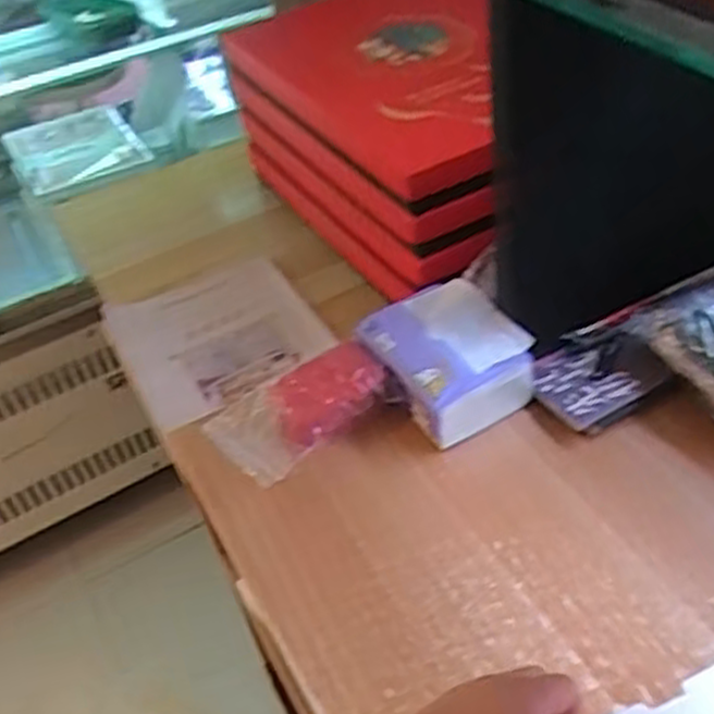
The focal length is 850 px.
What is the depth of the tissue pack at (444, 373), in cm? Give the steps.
Edges: (416, 293), (503, 418)
Actual size ~ 13.6 cm
Apparent size = sqrt((503 - 416)**2 + (418 - 293)**2) = 152 px
Distance = focal length * actual size / apparent size = 850 * 13.6 / 152 = 76.1 cm
